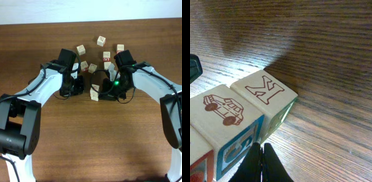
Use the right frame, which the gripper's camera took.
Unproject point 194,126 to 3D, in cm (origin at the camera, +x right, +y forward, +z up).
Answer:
(-3.8, 6.8, -1.6)

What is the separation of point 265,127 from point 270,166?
27 mm

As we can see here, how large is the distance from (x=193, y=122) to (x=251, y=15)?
71 mm

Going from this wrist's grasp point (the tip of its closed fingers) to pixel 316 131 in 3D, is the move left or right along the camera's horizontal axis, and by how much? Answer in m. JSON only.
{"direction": "right", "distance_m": 0.034}

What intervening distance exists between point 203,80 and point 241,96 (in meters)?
0.09

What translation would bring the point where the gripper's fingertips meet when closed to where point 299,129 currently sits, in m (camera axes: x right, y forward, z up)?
(0.025, 0.022, 0.008)

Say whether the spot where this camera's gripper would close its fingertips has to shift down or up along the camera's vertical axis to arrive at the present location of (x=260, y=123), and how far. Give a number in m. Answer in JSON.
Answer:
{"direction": "up", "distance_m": 0.017}

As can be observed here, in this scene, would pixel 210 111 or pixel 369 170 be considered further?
pixel 369 170

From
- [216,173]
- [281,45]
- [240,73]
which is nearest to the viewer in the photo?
[216,173]

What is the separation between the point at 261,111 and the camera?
0.281ft

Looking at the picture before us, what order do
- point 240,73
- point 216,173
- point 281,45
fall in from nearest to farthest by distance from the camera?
point 216,173 < point 281,45 < point 240,73

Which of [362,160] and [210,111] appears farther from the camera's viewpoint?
[362,160]

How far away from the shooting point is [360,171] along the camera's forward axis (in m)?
0.10

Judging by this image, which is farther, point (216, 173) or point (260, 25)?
point (260, 25)

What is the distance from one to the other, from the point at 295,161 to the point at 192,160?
0.09 m

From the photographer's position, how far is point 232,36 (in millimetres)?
114

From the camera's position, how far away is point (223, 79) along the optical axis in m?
0.14

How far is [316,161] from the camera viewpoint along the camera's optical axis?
0.12m

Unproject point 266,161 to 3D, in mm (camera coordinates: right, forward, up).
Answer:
(-6, 70, -30)

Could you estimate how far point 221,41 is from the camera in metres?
0.12

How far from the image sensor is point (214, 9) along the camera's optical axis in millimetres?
113

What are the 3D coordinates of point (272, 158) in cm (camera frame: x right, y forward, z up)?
(-0.4, 7.1, -3.0)

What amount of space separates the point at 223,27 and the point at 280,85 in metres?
0.06

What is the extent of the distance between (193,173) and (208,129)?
0.69 inches

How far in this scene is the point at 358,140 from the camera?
0.10 m

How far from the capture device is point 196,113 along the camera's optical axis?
72 millimetres

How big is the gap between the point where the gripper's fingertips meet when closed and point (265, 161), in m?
0.03
